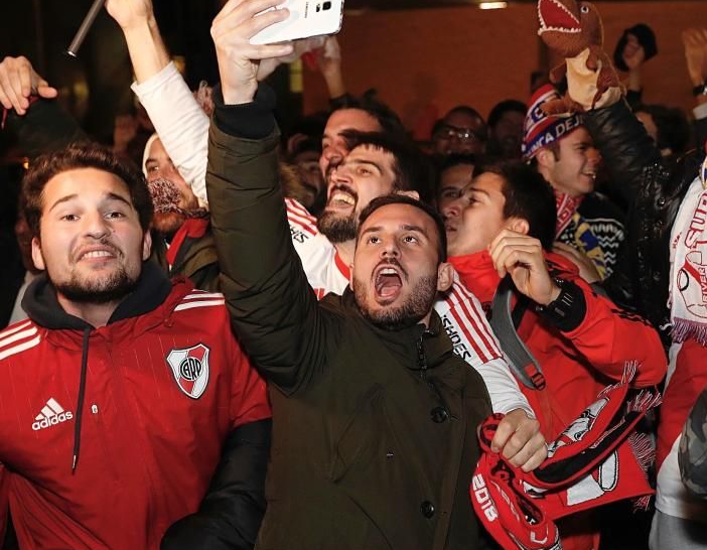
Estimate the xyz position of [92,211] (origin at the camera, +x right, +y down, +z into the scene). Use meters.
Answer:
(-0.68, -0.17, 2.79)

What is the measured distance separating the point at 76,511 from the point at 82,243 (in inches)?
26.6

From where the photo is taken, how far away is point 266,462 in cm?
283

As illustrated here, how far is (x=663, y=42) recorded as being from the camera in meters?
8.76

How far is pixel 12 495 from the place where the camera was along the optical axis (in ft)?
9.37

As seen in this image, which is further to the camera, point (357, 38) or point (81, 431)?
point (357, 38)

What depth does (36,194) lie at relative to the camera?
9.45ft

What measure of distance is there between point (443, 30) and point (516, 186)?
6.30 m

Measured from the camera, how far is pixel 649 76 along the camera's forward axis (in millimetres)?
8842

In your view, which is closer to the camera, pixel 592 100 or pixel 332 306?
pixel 332 306

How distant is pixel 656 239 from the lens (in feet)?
11.3

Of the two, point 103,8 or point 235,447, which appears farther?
point 103,8

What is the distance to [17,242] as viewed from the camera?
4.57 m

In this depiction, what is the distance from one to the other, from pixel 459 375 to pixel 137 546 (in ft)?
3.06

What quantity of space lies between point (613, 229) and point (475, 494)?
253 centimetres

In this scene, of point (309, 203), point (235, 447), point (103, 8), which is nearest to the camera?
point (235, 447)

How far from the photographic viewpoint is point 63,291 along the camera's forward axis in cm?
274

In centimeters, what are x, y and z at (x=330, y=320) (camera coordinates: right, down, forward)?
(-6, 12, 271)

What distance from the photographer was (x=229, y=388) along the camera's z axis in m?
2.90

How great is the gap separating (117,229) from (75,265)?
0.15 meters

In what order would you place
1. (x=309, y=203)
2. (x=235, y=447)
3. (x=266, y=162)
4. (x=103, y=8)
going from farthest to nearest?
(x=103, y=8)
(x=309, y=203)
(x=235, y=447)
(x=266, y=162)

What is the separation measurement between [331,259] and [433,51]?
665cm

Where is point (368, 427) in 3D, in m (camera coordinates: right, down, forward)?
(0.04, 0.37, 2.59)
